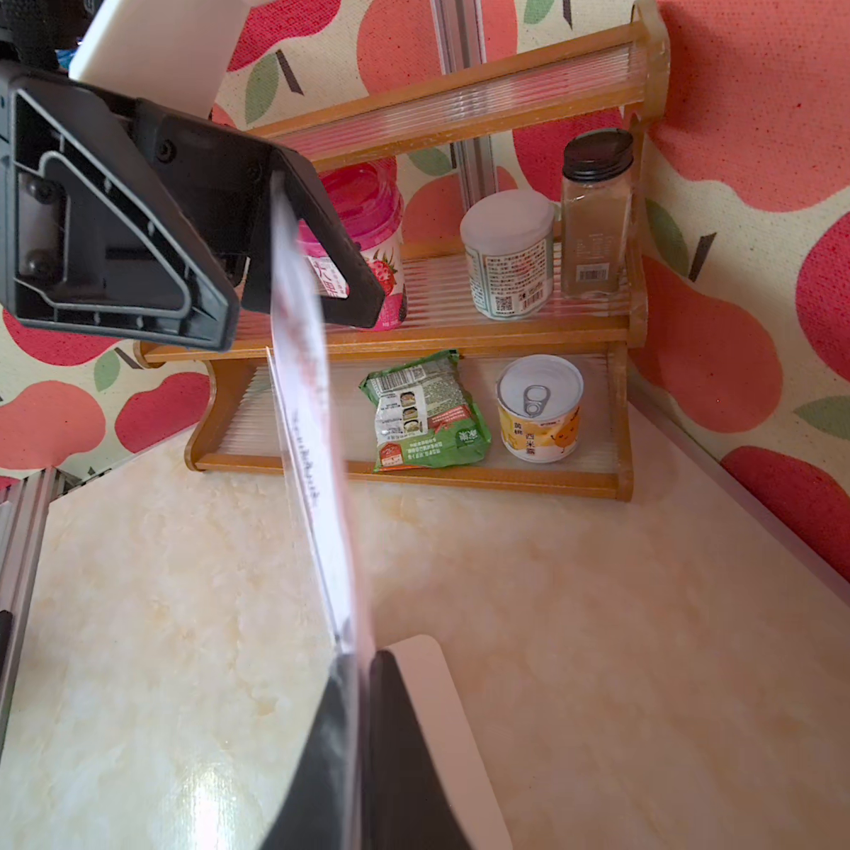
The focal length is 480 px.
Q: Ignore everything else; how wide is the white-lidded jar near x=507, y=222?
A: 6 cm.
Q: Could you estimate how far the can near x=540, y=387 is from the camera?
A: 44 cm.
